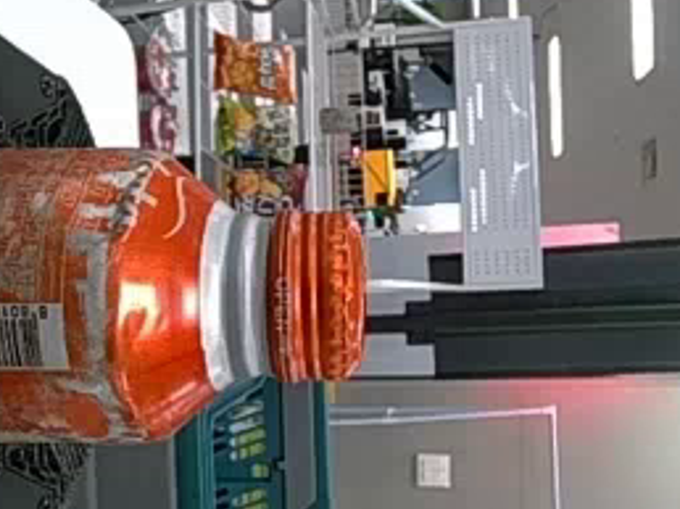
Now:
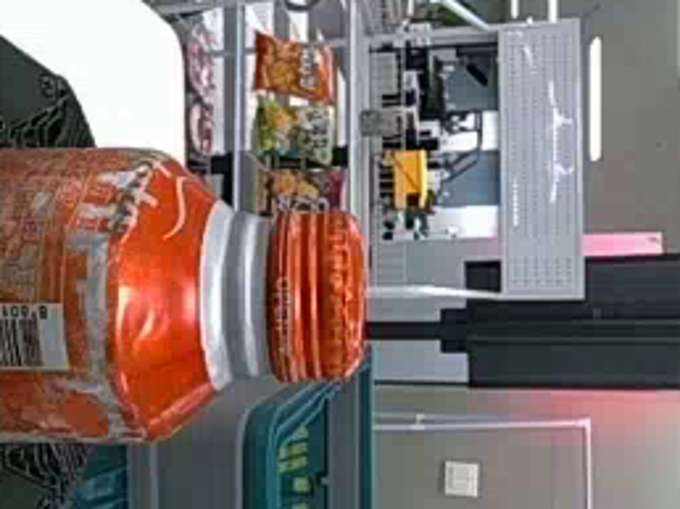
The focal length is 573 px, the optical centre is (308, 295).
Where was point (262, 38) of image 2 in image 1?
[220, 38]
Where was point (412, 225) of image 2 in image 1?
[382, 223]
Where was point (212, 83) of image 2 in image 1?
[174, 84]
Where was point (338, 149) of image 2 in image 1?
[300, 147]
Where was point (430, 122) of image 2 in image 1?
[397, 122]
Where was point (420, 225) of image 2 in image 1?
[390, 223]
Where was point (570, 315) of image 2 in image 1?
[530, 304]
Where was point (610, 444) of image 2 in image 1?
[574, 430]
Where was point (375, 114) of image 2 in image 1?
[335, 112]
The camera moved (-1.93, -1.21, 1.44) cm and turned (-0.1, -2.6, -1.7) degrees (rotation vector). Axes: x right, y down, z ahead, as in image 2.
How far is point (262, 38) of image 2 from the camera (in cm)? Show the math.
In image 1: (220, 38)
Lens distortion: small
With the camera's turn undone = (220, 38) rotated by (0.1, 2.6, 1.7) degrees = (254, 36)
Parallax in x = 254 - 262 = -8 px, too small to triangulate
Estimated depth ≈ 144.6 cm
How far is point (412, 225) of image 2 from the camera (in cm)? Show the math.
In image 1: (382, 223)
Lens distortion: small
With the camera's turn undone = (382, 223) rotated by (0.1, 2.6, 1.7) degrees = (411, 224)
Parallax in x = 411 - 412 = -1 px, too small to triangulate
Estimated depth ≈ 792.5 cm
